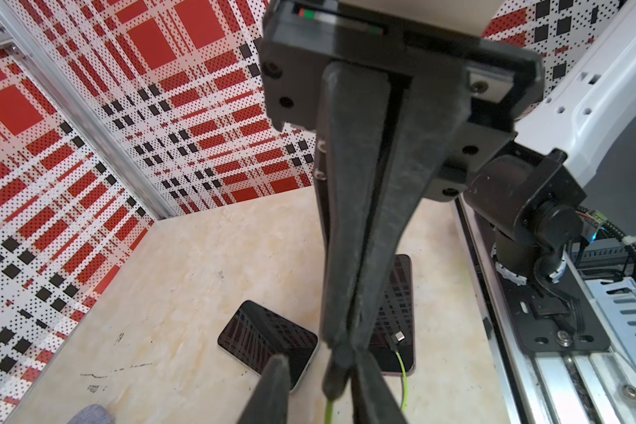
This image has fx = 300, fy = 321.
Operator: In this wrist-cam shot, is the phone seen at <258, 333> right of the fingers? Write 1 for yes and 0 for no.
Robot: 0
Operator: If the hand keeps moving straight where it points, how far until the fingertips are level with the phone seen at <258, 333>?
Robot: roughly 0.227 m
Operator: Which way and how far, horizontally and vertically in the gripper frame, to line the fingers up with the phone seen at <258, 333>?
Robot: left: 0.081 m; down: 0.250 m
